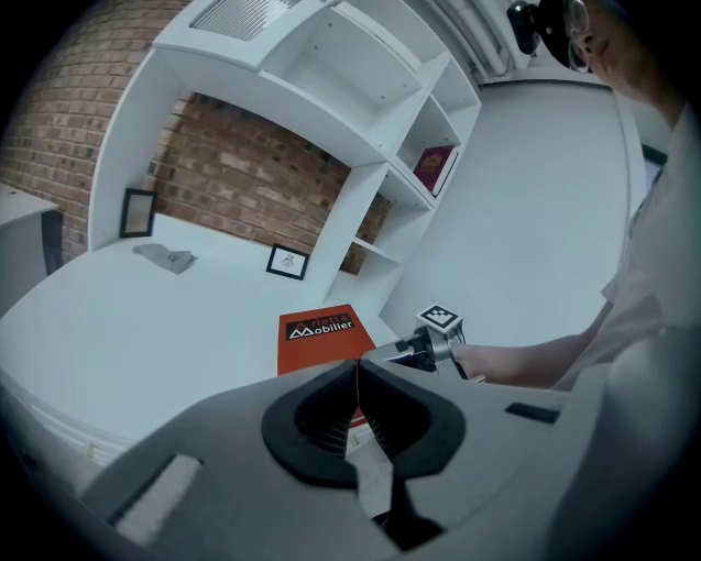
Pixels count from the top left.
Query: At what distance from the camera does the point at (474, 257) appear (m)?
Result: Roughly 0.714 meters.
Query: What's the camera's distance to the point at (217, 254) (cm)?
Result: Roughly 49.9 centimeters.
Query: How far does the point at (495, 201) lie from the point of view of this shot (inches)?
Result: Roughly 25.6 inches.
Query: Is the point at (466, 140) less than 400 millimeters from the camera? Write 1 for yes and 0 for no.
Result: 0
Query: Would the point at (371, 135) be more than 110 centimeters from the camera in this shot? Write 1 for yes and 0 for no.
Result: 0
